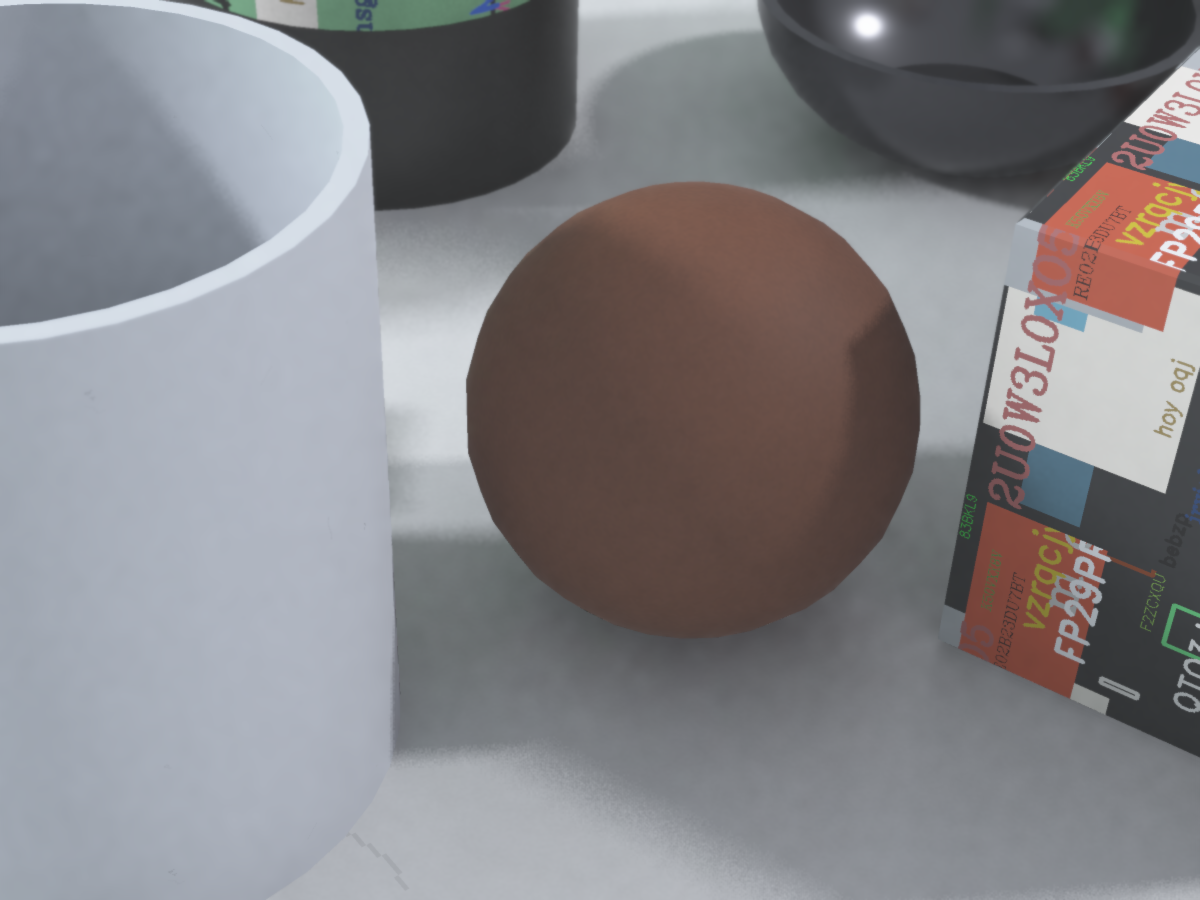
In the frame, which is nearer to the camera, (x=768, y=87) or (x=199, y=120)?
(x=199, y=120)

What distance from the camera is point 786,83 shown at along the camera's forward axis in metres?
0.435

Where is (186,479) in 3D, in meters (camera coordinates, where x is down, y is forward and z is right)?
(0.003, 0.197, -0.044)

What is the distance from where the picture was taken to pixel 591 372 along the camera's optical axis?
9.59 inches

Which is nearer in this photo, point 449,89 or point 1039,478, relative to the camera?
point 1039,478

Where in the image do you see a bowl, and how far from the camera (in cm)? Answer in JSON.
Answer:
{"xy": [978, 53], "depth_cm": 43.7}

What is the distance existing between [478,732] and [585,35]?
235mm

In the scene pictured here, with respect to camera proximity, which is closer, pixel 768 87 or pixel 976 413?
pixel 976 413

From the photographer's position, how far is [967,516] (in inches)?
10.54

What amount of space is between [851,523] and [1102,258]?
0.160 feet

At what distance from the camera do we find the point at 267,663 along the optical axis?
0.721ft

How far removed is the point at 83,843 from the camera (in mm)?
221

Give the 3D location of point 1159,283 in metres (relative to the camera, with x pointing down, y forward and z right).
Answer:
(-0.021, 0.231, 0.070)

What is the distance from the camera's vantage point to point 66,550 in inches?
7.67

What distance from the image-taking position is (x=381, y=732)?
0.253 metres

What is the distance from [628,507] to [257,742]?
0.186 feet

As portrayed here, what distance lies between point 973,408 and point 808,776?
9.7 cm

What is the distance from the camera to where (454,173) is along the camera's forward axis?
38.2 centimetres
